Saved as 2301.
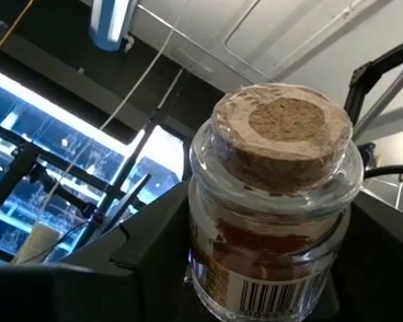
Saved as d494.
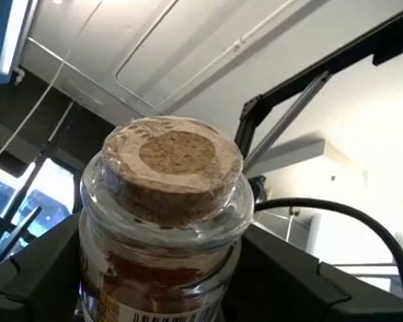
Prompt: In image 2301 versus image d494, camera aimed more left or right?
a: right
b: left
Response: b: left

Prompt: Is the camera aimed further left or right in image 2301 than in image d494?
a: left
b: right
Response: a: left

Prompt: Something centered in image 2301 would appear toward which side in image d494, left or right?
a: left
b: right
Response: a: left

